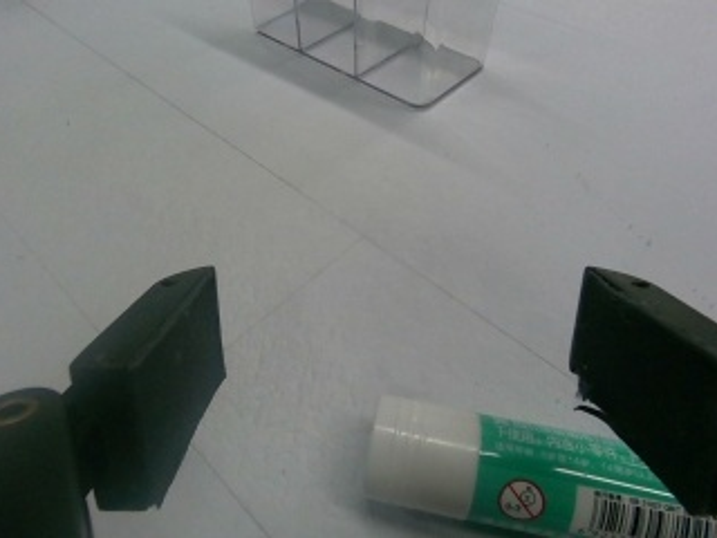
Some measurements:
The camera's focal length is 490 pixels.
I'm about to grab the white ribbed cap at pixel (424, 438). How wide is it? Measure in inches.
Answer: about 1.0 inches
distance from camera to the green glue stick? Measure in inches.
Answer: about 4.5 inches
hey which is further back, the white ribbed cap at pixel (424, 438) or the organizer
Answer: the organizer
